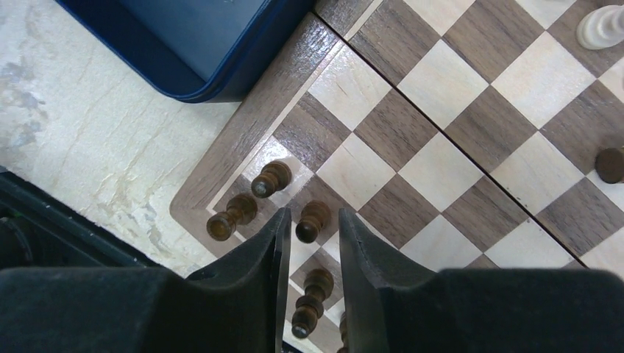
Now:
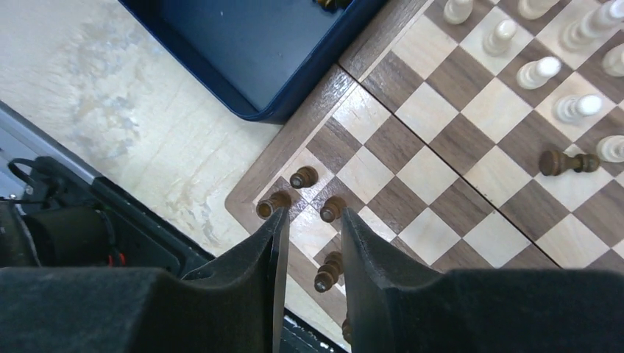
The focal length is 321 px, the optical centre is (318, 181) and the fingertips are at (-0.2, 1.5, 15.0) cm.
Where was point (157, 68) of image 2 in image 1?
[57, 20]
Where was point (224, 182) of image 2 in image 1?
[170, 178]
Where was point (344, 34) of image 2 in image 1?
out of view
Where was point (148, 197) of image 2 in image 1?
[73, 197]
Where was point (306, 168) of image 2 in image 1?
[274, 166]
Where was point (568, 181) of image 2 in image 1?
out of view
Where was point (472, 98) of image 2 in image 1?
[509, 64]
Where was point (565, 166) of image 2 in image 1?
out of view
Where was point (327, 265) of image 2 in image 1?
[307, 296]
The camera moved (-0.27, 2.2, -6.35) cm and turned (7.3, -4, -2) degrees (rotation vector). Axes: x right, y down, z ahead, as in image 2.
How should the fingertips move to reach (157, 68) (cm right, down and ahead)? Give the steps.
Same point in image 1: (57, 20)
Lens distortion: small
Corrected for the turn = (57, 20) rotated by (-7.3, 4, 2) degrees = (109, 67)
Parallax in x = 109 - 157 = -48 px
Pixels from centre = 109 - 318 = -209 px
Depth = (focal length · move right - pixels from centre · move ahead) / parallax = (321 · (-0.27) - (-209) · (-6.35)) / (-48) = (-86.67 - 1327.15) / (-48) = -1413.82 / (-48) = 29.5 cm
Right of the camera ≈ -14.9 cm
Down from the camera ≈ -10.6 cm
Offset = (right, down, depth) - fingertips = (-14.9, -10.6, 29.5) - (-0.2, 1.5, 15.0) = (-14.7, -12.1, 14.5) cm
Is that point where the fingertips would close? no
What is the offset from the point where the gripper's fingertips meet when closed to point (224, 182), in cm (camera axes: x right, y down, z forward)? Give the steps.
Same point in image 1: (170, 178)
Lens distortion: small
Corrected for the turn = (170, 178) rotated by (-7.3, 4, 2) degrees = (195, 214)
Parallax in y = 214 - 182 = 32 px
Pixels from centre = 214 - 181 = 33 px
Depth = (focal length · move down - pixels from centre · move ahead) / parallax = (321 · 2.2 - 33 · (-6.35)) / 32 = (706.2 - (-209.55)) / 32 = 915.75 / 32 = 28.6 cm
Right of the camera = (x - centre x) · depth / focal length = (224 - 318) · 28.6 / 321 = -8.4 cm
Down from the camera = (y - centre y) · depth / focal length = (182 - 181) · 28.6 / 321 = 0.1 cm
Offset = (right, down, depth) - fingertips = (-8.4, 0.1, 28.6) - (-0.2, 1.5, 15.0) = (-8.2, -1.4, 13.6) cm
Is that point where the fingertips would close? no
